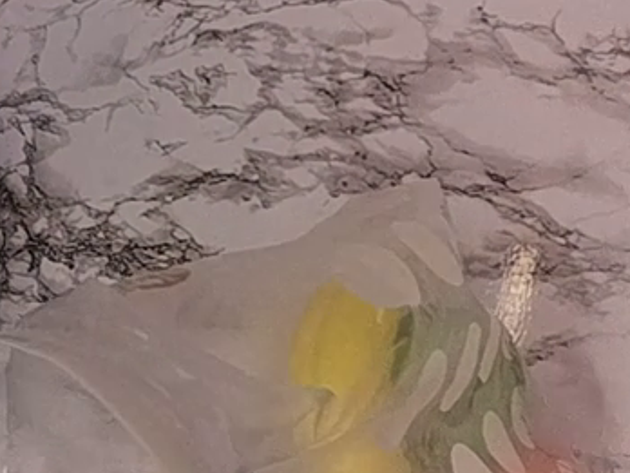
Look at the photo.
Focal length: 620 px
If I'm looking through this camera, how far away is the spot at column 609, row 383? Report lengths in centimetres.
31
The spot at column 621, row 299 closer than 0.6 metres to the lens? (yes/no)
Yes
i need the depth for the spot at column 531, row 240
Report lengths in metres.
0.35
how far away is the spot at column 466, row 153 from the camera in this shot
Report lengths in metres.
0.38
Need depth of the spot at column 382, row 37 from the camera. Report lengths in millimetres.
417
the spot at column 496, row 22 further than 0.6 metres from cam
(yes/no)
No
